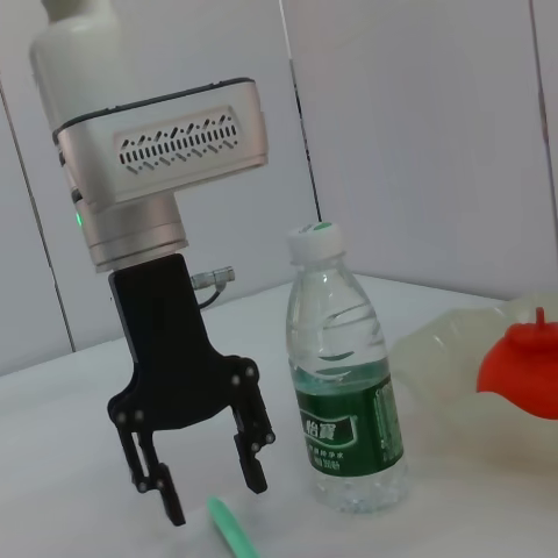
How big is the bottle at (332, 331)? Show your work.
Physical size ≈ 17.7 cm
Endpoints: (314, 224), (364, 510)
Size in pixels = √((364 − 314)² + (510 − 224)²) = 290 px
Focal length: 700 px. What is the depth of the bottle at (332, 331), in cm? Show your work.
Distance from the camera = focal length × physical size / size in pixels = 700 × 17.7 / 290 = 42.7 cm
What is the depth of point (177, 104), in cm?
34.7
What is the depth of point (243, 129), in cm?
35.9
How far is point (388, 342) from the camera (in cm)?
73.4
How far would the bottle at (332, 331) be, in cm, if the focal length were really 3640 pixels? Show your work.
Distance from the camera = focal length × physical size / size in pixels = 3640 × 17.7 / 290 = 222.2 cm
